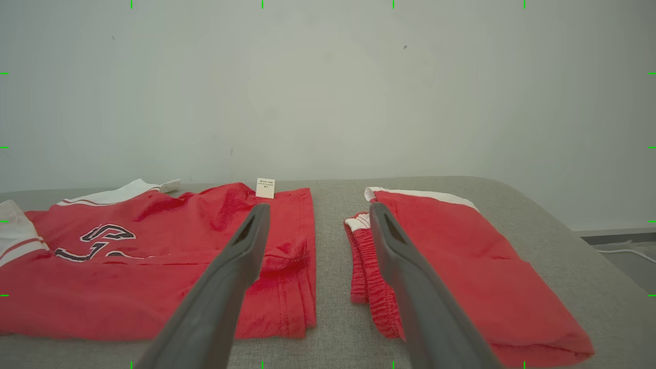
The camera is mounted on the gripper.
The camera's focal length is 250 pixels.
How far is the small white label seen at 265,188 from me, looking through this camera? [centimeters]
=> 35.6 centimeters.
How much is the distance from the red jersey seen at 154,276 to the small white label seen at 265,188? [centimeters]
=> 17.0 centimeters.
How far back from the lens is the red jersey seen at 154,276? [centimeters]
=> 22.1 centimeters.
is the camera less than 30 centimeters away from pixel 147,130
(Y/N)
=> N.
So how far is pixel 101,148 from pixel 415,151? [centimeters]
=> 71.1 centimeters.
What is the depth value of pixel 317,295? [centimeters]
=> 21.2 centimeters.
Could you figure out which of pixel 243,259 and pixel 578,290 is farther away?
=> Pixel 578,290.
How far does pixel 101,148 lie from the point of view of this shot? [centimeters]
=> 55.6 centimeters.
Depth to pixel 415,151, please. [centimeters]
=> 56.3 centimeters.
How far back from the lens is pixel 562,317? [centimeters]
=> 16.7 centimeters.
